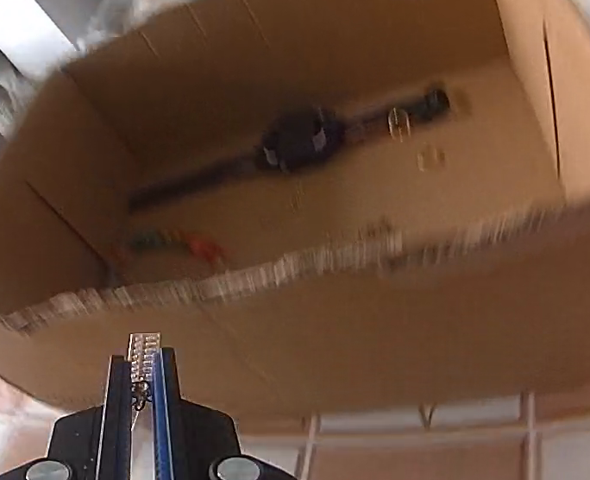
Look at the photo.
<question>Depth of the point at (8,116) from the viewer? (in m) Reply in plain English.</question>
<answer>The point at (8,116) has a depth from the camera of 1.789 m.</answer>
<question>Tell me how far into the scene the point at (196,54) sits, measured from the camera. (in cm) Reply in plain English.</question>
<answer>The range from the camera to the point at (196,54) is 33.3 cm.</answer>
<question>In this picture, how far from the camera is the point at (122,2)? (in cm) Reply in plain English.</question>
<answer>The distance from the camera to the point at (122,2) is 166.3 cm.</answer>
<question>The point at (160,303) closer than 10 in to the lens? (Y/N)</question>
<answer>Y.</answer>
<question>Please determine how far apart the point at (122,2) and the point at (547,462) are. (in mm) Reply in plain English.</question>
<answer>Between the point at (122,2) and the point at (547,462), the distance is 1872 mm.</answer>
